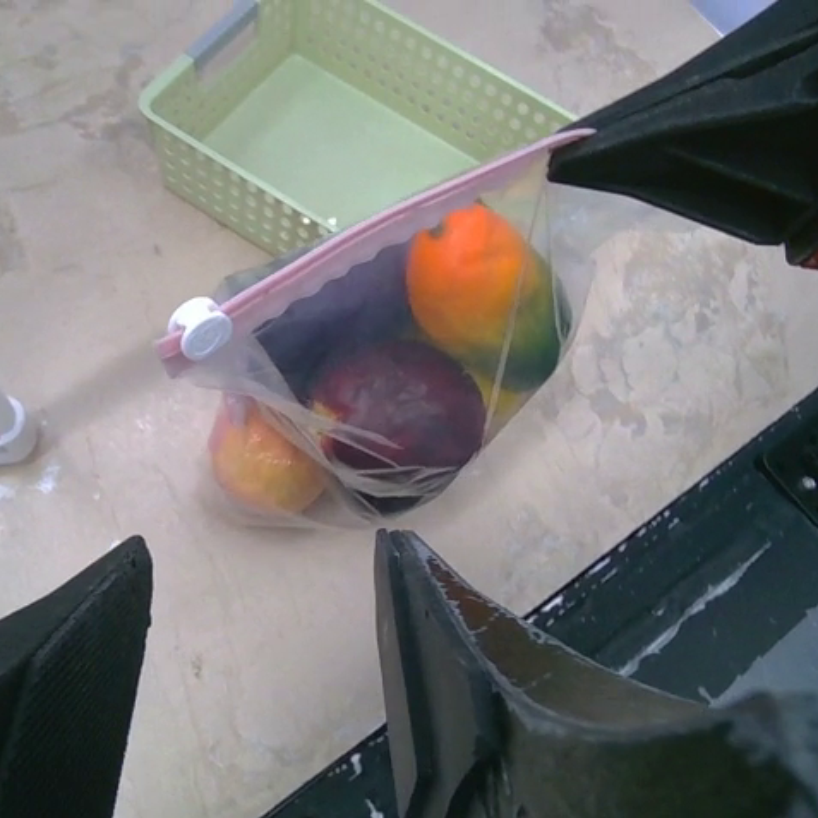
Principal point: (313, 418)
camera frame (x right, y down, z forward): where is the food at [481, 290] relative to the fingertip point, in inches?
(2.9, -2.9, 5.6)

